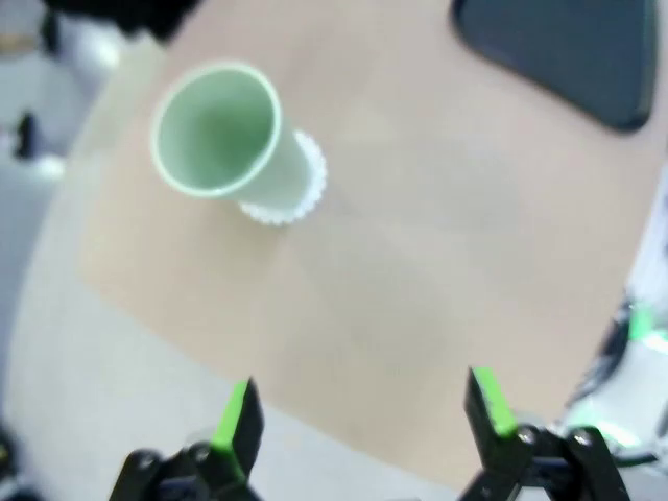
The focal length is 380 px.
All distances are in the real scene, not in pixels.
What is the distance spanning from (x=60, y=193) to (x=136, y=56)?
690 millimetres

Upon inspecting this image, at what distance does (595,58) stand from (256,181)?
0.416m

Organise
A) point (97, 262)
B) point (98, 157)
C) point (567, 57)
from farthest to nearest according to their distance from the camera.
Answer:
point (98, 157)
point (97, 262)
point (567, 57)

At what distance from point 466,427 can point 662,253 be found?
43.6cm

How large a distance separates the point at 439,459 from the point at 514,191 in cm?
29.1

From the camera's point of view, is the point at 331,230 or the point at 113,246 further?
the point at 113,246

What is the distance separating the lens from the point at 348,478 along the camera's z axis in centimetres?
60.8

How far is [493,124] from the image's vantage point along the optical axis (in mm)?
350

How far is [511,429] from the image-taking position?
0.095 metres

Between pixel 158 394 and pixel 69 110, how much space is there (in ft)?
4.478

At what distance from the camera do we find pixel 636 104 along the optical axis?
1.051 feet

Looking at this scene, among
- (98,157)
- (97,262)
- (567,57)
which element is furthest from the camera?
(98,157)

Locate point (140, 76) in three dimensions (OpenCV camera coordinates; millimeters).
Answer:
(-803, -749, 1316)

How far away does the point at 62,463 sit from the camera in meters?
1.313

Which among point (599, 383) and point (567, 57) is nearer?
point (567, 57)

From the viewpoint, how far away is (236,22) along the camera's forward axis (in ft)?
1.275

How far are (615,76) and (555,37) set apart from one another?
0.287 feet

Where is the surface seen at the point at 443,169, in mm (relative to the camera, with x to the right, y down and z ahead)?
(108, -86, 357)

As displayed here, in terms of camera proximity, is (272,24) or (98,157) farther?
(98,157)

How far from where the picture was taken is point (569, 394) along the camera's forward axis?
33.9 cm

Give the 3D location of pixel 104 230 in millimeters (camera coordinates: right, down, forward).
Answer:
(-279, -33, 406)

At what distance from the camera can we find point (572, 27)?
33.2 centimetres

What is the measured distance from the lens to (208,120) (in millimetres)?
261
